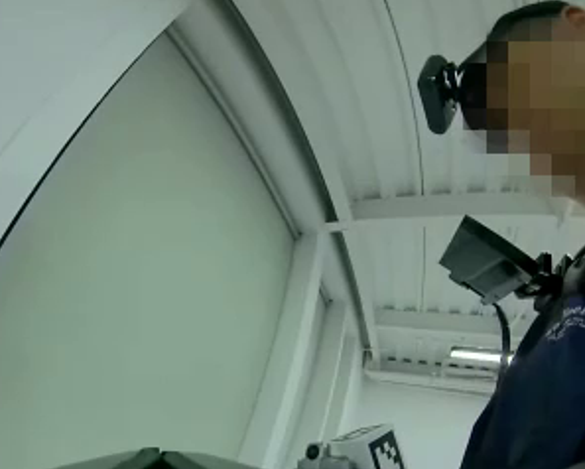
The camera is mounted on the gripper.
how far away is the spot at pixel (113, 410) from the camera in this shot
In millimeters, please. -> 657 mm or so.
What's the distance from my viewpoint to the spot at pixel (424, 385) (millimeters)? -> The camera is 3644 mm from the spot at pixel (424, 385).
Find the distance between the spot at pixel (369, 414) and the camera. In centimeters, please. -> Close to 370.7 cm.
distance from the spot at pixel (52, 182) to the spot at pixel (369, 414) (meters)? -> 4.310 m or so.
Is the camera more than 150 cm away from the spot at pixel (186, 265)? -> nope
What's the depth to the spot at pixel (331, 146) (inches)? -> Approximately 69.5 in.
